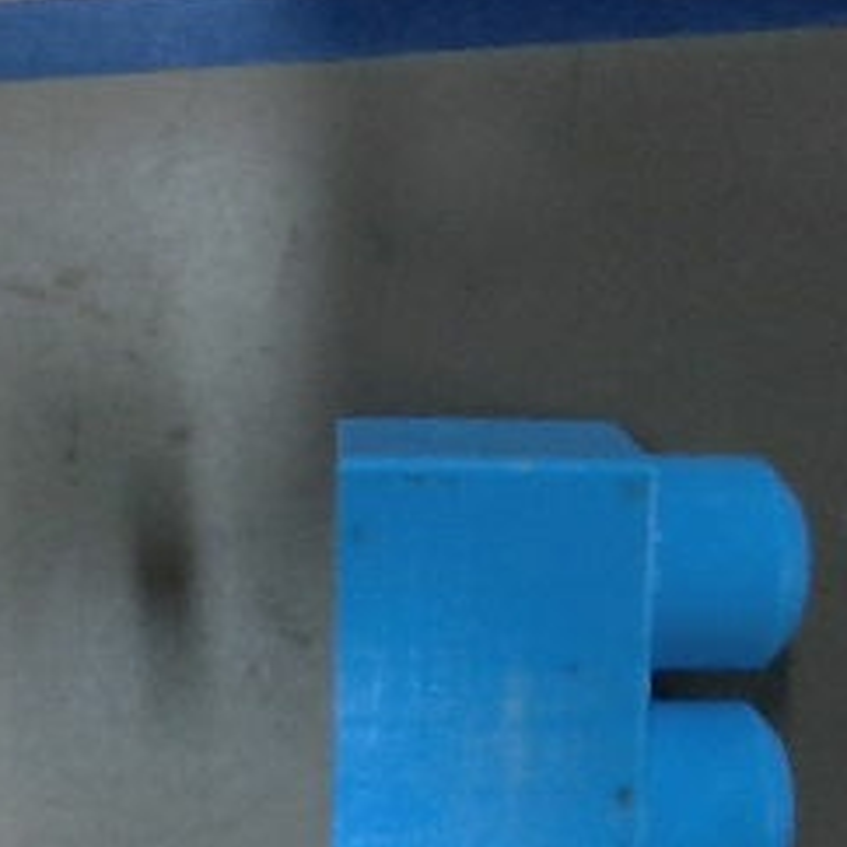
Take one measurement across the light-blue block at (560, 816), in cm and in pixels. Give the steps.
Real span: about 5.7 cm
Endpoints: (336, 813), (791, 820)
Span in the image = sqrt((791 - 336)^2 + (820 - 813)^2) = 455 px
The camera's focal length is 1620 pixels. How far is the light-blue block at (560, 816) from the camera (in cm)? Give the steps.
Depth = focal length * real span / span in the image = 1620 * 5.7 / 455 = 20.3 cm
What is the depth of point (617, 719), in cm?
19.0
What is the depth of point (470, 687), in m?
0.189
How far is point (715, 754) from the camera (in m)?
0.201
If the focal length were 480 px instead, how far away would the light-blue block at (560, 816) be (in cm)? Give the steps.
Depth = focal length * real span / span in the image = 480 * 5.7 / 455 = 6.0 cm
